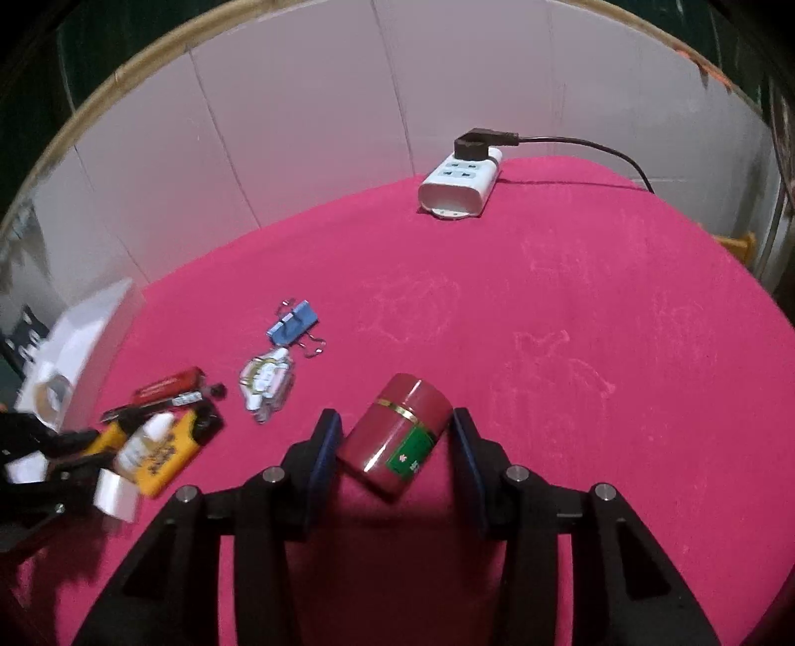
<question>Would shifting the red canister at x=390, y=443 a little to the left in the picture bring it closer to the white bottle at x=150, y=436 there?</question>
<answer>Yes.</answer>
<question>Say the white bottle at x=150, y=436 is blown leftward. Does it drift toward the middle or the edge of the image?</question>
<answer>The edge.</answer>
